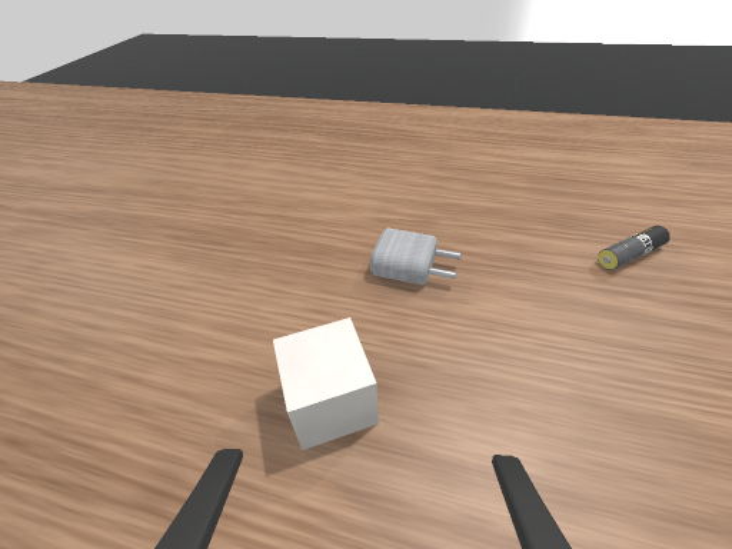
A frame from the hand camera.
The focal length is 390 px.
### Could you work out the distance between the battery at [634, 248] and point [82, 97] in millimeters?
Around 670 millimeters, point to point.

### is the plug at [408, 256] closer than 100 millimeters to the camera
no

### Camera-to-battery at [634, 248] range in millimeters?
About 250 millimeters from the camera.

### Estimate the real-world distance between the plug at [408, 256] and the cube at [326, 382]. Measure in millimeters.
107 millimeters

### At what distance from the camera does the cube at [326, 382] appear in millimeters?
Around 163 millimeters.

